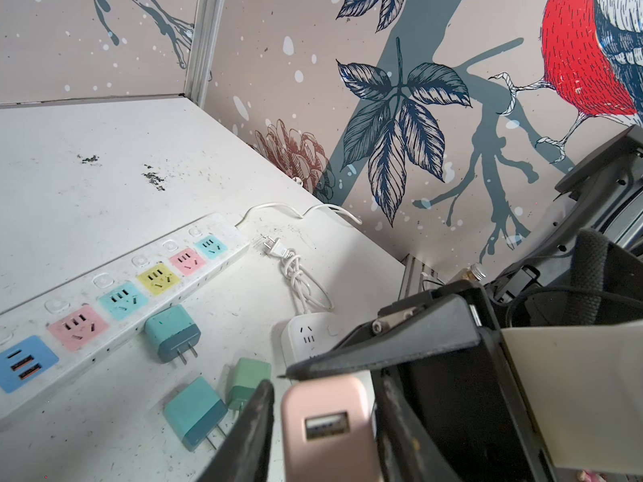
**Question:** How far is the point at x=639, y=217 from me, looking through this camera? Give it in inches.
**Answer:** Approx. 9.8 in.

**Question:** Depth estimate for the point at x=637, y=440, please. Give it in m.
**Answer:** Approx. 0.086 m.

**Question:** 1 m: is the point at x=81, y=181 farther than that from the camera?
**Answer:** No.

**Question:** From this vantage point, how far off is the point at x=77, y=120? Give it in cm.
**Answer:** Approx. 47.7 cm.

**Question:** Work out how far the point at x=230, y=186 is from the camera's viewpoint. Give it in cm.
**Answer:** Approx. 55.8 cm.

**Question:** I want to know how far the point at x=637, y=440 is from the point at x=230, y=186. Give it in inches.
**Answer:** Approx. 22.7 in.

